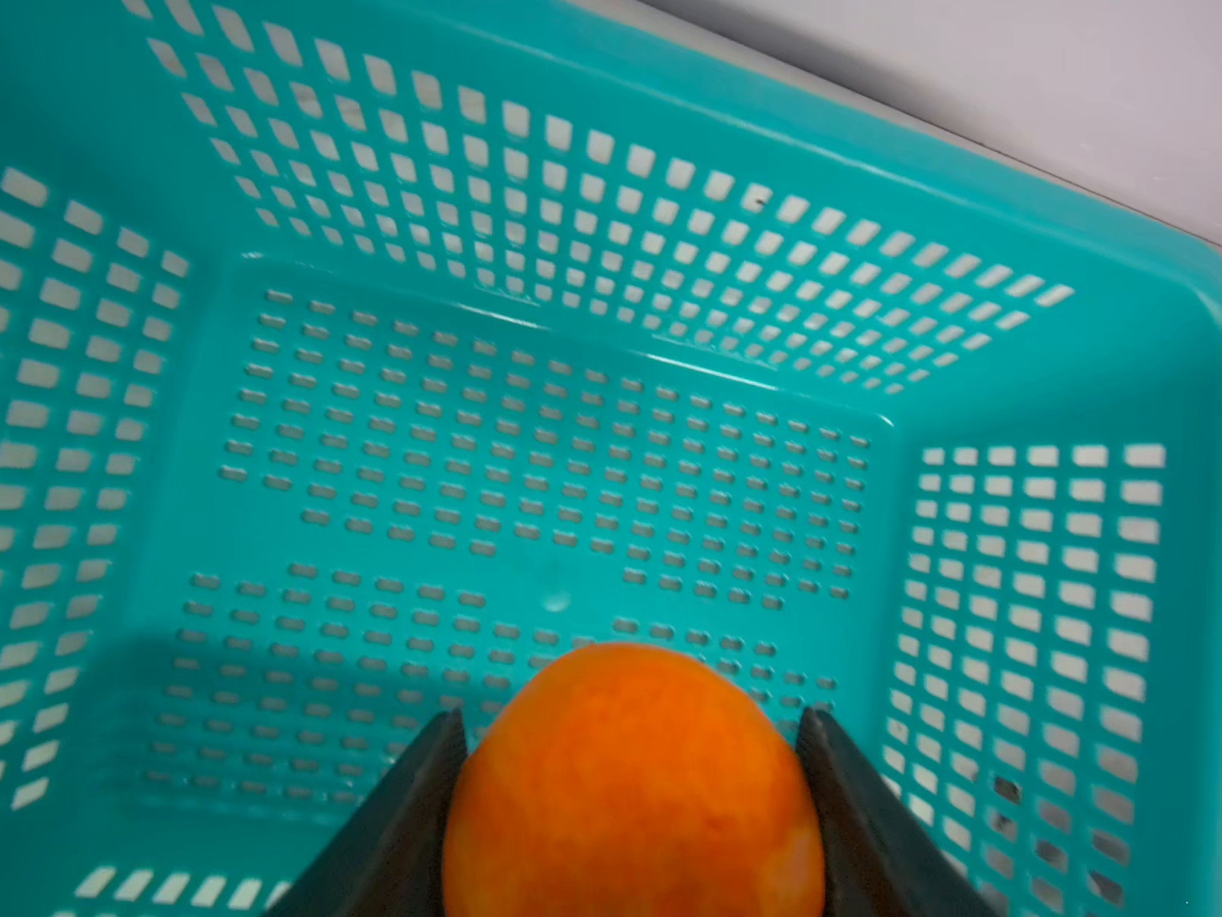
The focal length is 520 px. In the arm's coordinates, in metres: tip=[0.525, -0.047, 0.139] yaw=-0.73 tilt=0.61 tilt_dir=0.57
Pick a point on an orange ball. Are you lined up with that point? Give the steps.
Orange ball: at (632, 802)
Going straight down, the gripper lands at: (629, 750)
Offset right in the picture ≈ -0.003 m
Offset up in the picture ≈ 0.004 m
Picture right, in the arm's axes = (cos(yaw), sin(yaw)) = (cos(-0.73), sin(-0.73)) = (0.745, -0.667)
Picture up, in the arm's axes = (-sin(yaw), cos(yaw)) = (0.667, 0.745)
Move = offset right × picture right + offset up × picture up = -0.003 × (0.745, -0.667) + 0.004 × (0.667, 0.745) = (0.000, 0.005) m
Target = tip + move = (0.525, -0.047) + (0.000, 0.005) = (0.525, -0.042) m
Distance to move = √(0.000² + 0.005²) = 0.005 m
Lined up (within 0.02 m)? 0.005 < 0.02, so yes
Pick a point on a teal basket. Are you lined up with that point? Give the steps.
Teal basket: at (1213, 380)
Going straight down, the gripper lands at: (629, 750)
Offset right in the picture ≈ 0.172 m
Offset up in the picture ≈ 0.075 m
Picture right, in the arm's axes = (cos(yaw), sin(yaw)) = (cos(-0.73), sin(-0.73)) = (0.745, -0.667)
Picture up, in the arm's axes = (-sin(yaw), cos(yaw)) = (0.667, 0.745)
Move = offset right × picture right + offset up × picture up = 0.172 × (0.745, -0.667) + 0.075 × (0.667, 0.745) = (0.178, -0.059) m
Target = tip + move = (0.525, -0.047) + (0.178, -0.059) = (0.703, -0.106) m
Distance to move = √(0.178² + (-0.059)²) = 0.188 m
Lined up (within 0.02 m)? 0.188 ≥ 0.02, so no
